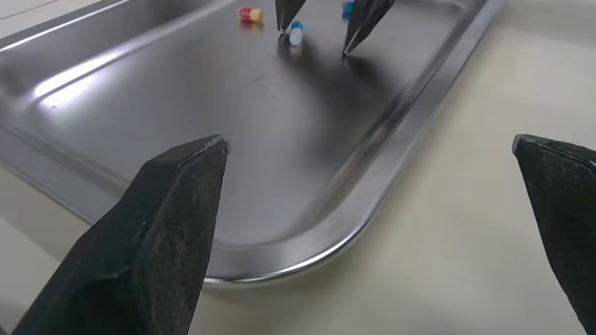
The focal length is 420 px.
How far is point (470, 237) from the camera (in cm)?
14.6
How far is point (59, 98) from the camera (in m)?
0.21
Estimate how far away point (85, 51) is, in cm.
24.1
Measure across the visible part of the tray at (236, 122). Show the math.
Physical size ≈ 21.6 cm
Edges: (48, 194), (486, 28)
Apparent size = √((486 − 48)² + (194 − 28)²) = 468 px
